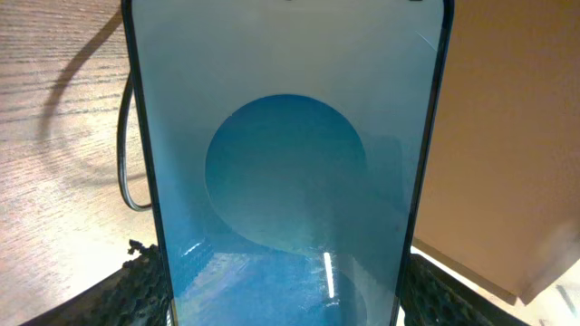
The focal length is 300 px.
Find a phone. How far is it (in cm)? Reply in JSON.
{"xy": [286, 85], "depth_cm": 7.6}
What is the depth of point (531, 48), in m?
0.71
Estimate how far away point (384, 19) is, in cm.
7.0
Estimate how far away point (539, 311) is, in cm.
240.4
